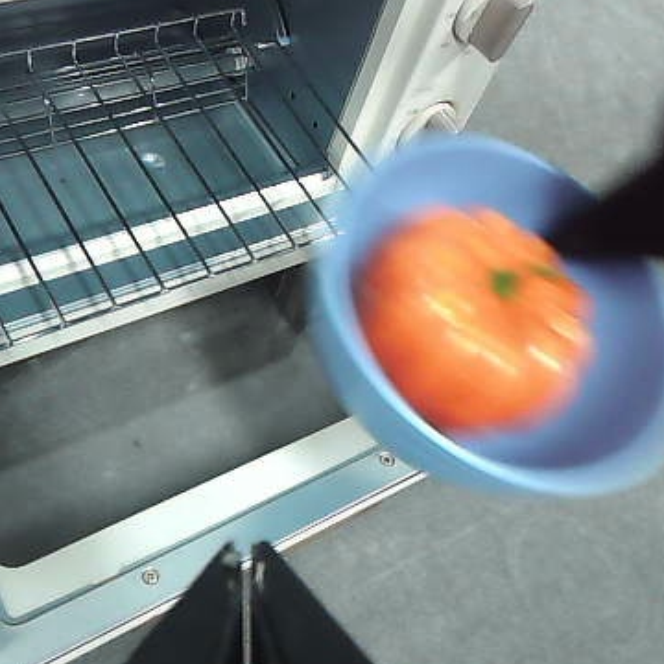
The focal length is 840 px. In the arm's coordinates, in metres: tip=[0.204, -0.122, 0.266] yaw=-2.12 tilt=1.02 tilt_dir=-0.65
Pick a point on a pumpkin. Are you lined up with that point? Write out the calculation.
Pumpkin: pixel (471, 316)
Spot straight below the gripper: below the image
Error right in the image ≈ 0.089 m
Error up in the image ≈ 0.136 m
Image right, in the arm's axes = (cos(yaw), sin(yaw)) = (cos(-2.12), sin(-2.12)) = (-0.522, -0.853)
Image up, in the arm's axes = (-sin(yaw), cos(yaw)) = (0.853, -0.522)
Move = error right · image right + error up · image up = 0.089 · (-0.522, -0.853) + 0.136 · (0.853, -0.522) = (0.070, -0.147) m
New position = tip + move = (0.204, -0.122) + (0.070, -0.147) = (0.274, -0.269) m
Distance to move = √(0.070² + (-0.147)²) = 0.163 m
Lined up (within 0.02 m)? 0.163 ≥ 0.02, so no
